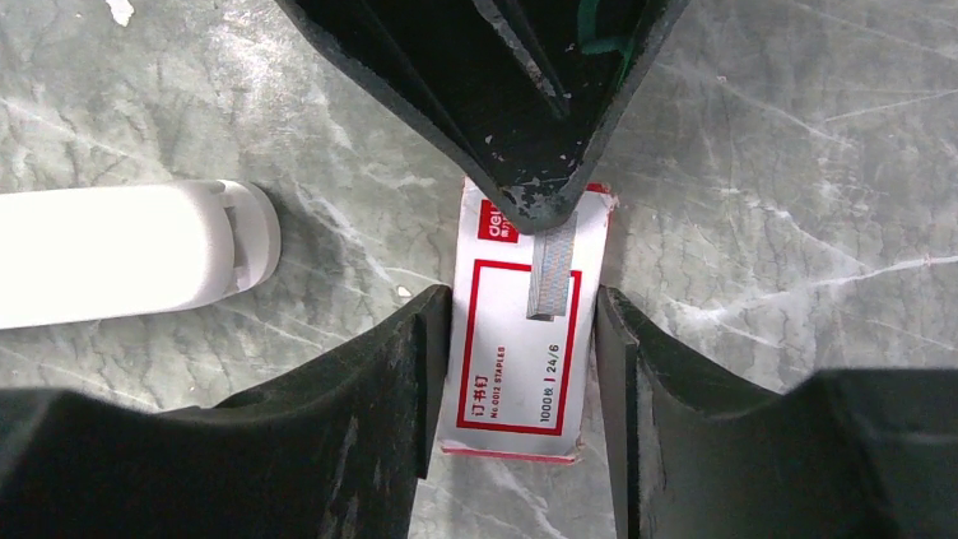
- Sideways distance, fingertips to the box seen at (528, 277)?
- 0.2 cm to the right
